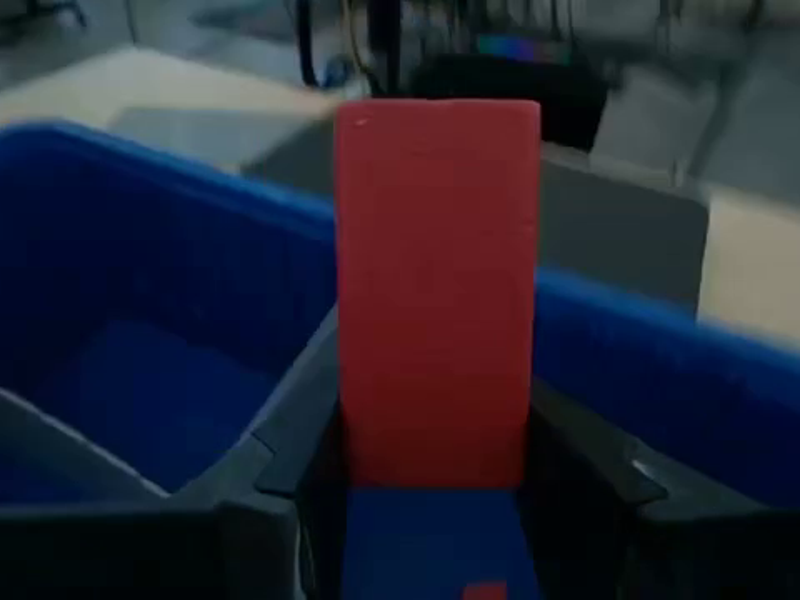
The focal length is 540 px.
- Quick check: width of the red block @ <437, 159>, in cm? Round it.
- 3 centimetres
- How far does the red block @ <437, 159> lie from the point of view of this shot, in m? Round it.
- 0.08 metres
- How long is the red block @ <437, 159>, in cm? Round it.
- 6 centimetres
